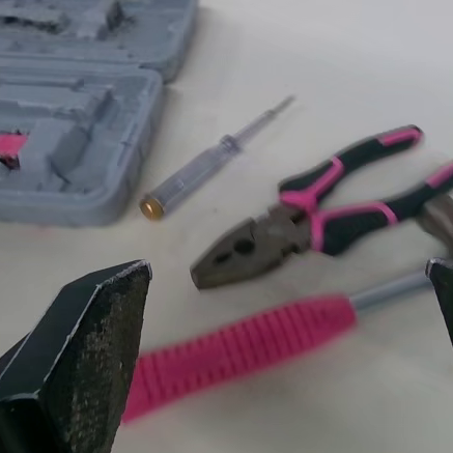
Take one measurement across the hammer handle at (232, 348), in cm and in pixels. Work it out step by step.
Actual span ≈ 2.2 cm
Edges: (224, 326), (243, 377)
Apparent span = √((243 - 224)² + (377 - 326)²) = 54 px
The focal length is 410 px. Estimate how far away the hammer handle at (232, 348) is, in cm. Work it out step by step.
Depth = focal length · actual span / apparent span = 410 · 2.2 / 54 = 16.7 cm
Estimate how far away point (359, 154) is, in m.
0.225
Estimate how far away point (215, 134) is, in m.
0.258
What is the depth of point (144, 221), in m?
0.215
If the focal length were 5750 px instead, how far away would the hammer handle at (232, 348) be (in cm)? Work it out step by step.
Depth = focal length · actual span / apparent span = 5750 · 2.2 / 54 = 234.3 cm
